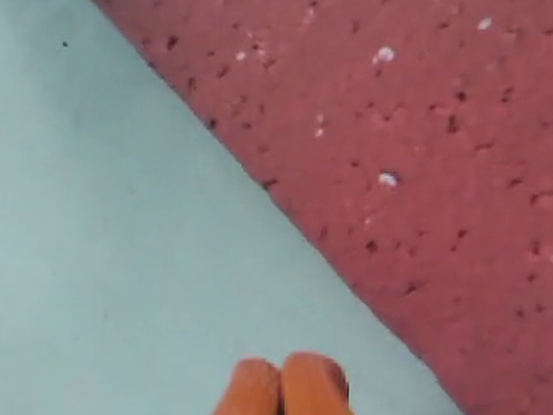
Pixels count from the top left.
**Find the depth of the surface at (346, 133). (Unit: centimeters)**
12.5 centimeters or so.

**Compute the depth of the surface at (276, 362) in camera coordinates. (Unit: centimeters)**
I'd estimate 18.3 centimeters.

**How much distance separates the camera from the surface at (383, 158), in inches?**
Close to 4.9 inches.

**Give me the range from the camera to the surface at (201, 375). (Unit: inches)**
About 7.4 inches.

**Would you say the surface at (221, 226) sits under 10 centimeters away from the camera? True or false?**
false

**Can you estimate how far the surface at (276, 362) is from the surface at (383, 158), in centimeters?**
Looks like 7.7 centimeters.

